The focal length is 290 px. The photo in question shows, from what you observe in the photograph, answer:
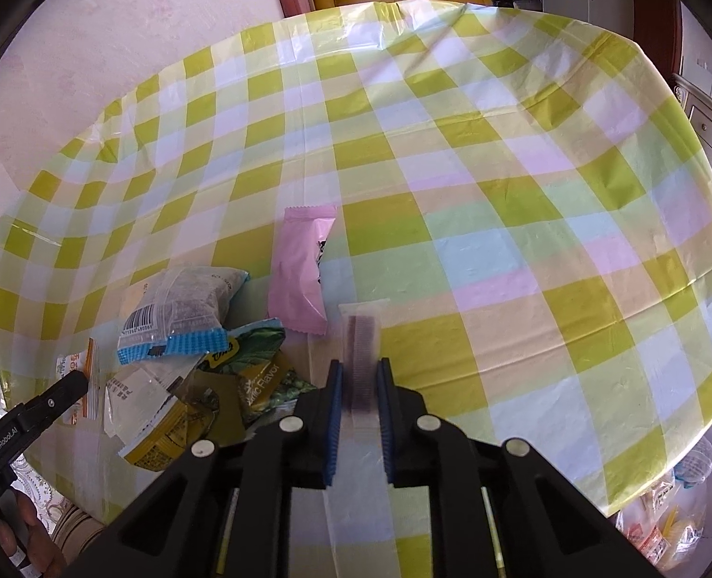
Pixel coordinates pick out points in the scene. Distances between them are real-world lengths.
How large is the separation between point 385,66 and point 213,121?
0.27 m

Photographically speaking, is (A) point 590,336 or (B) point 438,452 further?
(A) point 590,336

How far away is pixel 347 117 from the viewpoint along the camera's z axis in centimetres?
31.2

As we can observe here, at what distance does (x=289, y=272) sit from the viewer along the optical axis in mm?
164

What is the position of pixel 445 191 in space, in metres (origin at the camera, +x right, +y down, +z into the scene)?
(0.071, -0.078, 0.215)

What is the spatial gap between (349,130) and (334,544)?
1.192 ft

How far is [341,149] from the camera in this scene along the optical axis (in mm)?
278

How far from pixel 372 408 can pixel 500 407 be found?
2.58 inches

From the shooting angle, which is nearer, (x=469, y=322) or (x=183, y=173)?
(x=469, y=322)

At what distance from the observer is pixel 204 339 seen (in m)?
0.12

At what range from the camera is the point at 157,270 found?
23.2cm

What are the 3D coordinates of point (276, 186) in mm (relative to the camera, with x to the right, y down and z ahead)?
(-76, -99, 261)

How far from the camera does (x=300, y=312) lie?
0.530ft

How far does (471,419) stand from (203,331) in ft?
0.45

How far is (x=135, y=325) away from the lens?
12.4 cm

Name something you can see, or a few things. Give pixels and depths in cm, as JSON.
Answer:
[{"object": "purple stick", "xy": [360, 351], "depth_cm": 12.3}, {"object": "pink pouch", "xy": [301, 271], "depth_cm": 16.5}]

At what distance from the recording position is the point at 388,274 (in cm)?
17.9

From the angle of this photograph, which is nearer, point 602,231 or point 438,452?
point 438,452
